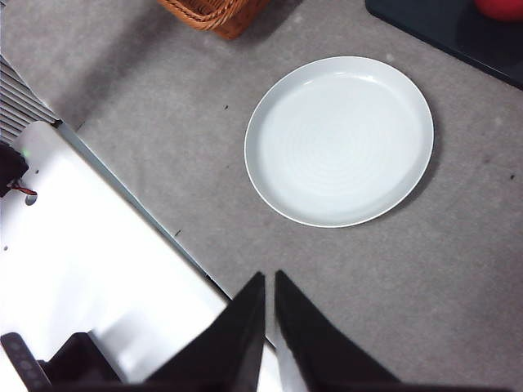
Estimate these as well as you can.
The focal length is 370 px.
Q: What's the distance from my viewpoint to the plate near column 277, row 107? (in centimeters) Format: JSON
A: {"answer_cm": 40.9}
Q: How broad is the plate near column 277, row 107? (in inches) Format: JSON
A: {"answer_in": 7.3}
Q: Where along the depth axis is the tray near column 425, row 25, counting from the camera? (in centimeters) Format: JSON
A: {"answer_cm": 38.6}
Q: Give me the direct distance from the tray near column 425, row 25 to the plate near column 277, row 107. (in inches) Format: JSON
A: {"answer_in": 6.8}
